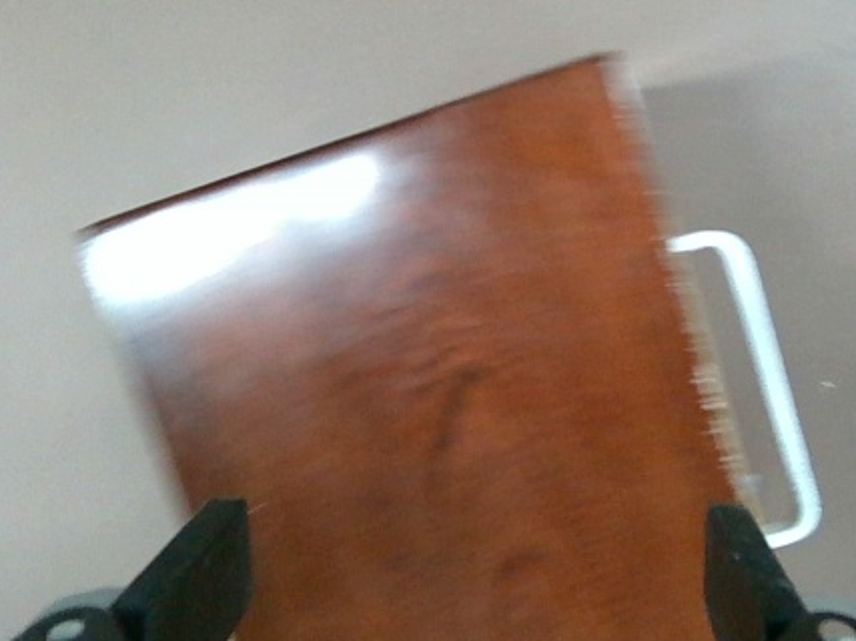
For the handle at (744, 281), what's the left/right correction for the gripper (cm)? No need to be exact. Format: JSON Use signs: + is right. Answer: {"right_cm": 16}
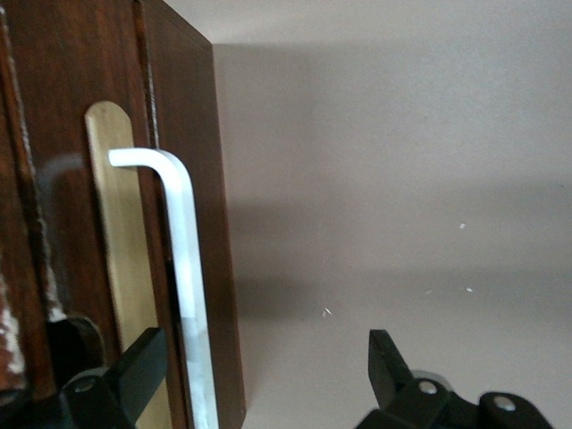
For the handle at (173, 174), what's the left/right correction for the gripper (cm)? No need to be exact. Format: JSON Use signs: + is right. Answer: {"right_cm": -4}
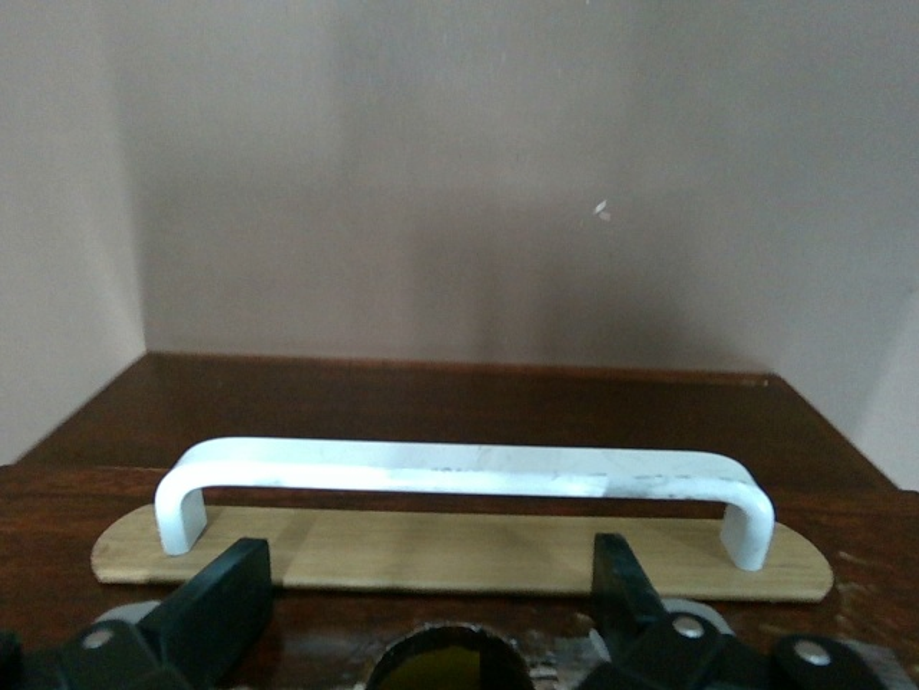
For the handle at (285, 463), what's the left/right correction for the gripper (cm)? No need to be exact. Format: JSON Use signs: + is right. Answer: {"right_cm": -4}
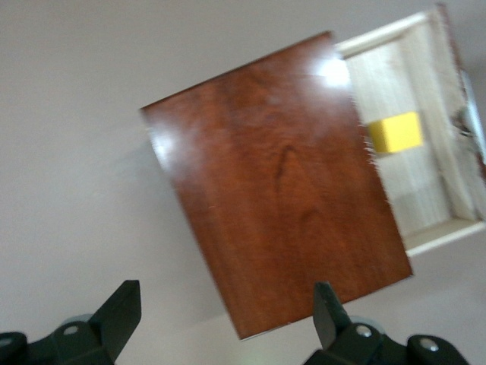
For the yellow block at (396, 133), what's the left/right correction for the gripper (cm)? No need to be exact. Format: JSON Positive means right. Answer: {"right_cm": 23}
